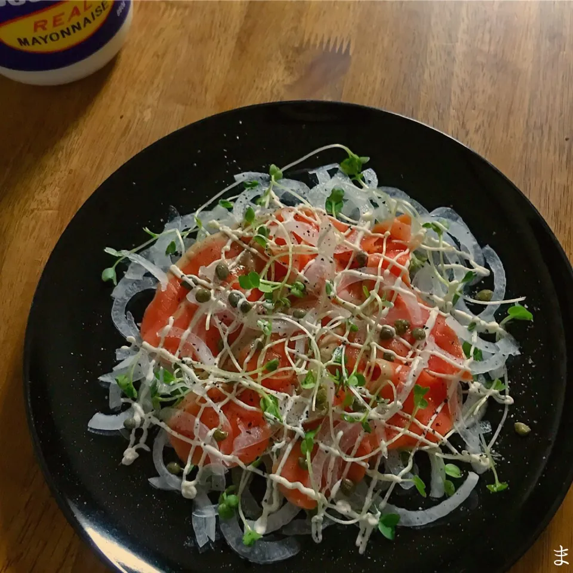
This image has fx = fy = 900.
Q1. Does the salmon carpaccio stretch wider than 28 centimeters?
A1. No

